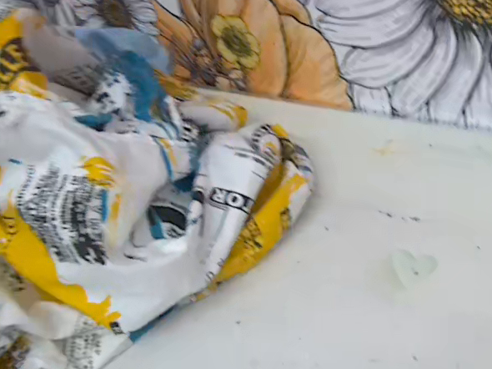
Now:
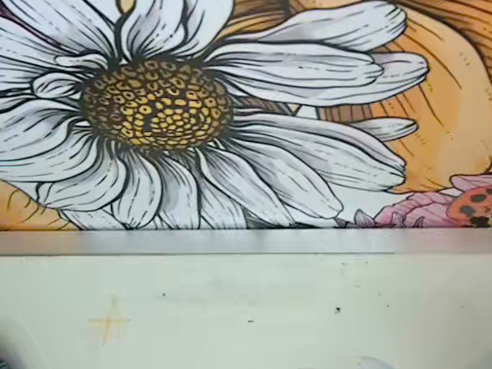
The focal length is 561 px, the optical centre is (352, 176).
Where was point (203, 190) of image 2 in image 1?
[482, 78]
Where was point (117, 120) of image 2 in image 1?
out of view
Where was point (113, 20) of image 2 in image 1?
out of view
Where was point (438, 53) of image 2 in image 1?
out of view
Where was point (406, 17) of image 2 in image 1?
out of view
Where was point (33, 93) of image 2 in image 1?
out of view
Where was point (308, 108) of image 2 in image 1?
out of view
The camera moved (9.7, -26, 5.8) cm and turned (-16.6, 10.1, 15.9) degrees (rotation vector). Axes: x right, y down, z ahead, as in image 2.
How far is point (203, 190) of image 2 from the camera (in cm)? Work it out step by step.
In image 1: (482, 78)
Lens distortion: small, but non-square pixels can throw off triangulation
Depth by eye ≈ 42.8 cm
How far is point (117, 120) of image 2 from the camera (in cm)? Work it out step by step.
In image 1: out of view, so can't triangulate
Depth by eye ≈ 36.5 cm
